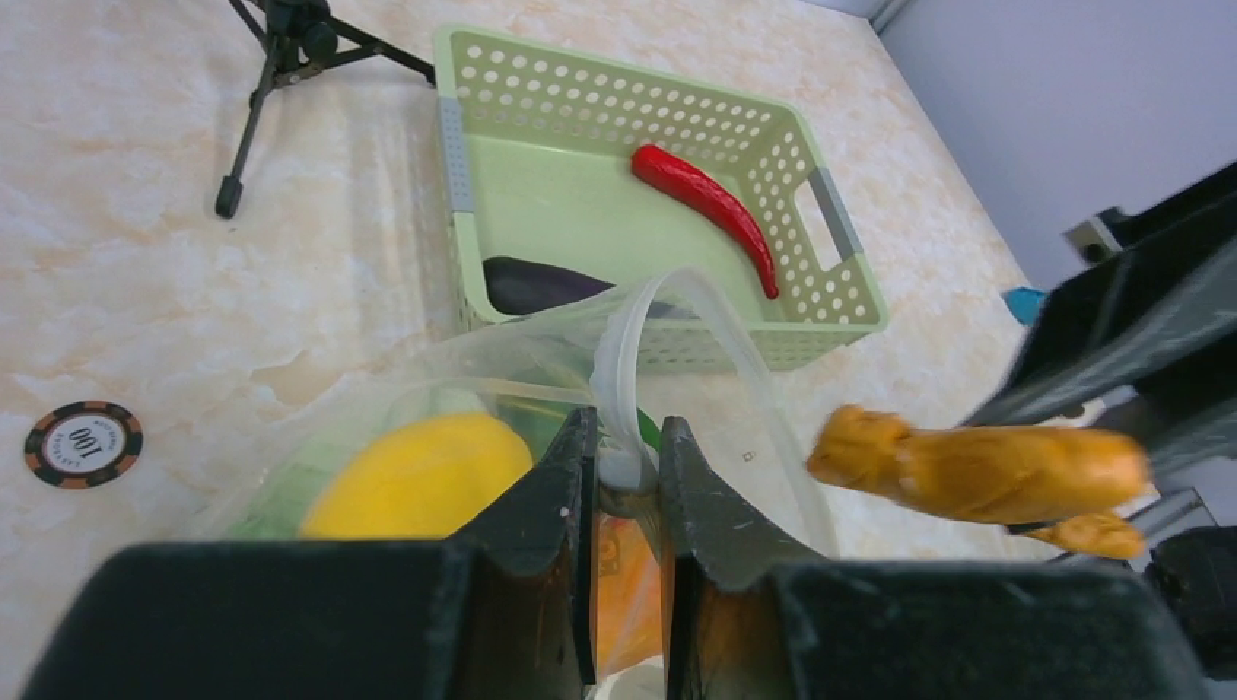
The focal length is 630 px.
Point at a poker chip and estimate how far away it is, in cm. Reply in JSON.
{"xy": [83, 444], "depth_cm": 27.3}
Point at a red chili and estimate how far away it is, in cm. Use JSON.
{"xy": [658, 168], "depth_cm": 49.3}
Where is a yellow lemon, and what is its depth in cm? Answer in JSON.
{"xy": [439, 467], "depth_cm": 18.9}
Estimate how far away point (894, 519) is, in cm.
47.0
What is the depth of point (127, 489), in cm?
27.4
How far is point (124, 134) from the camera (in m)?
0.34
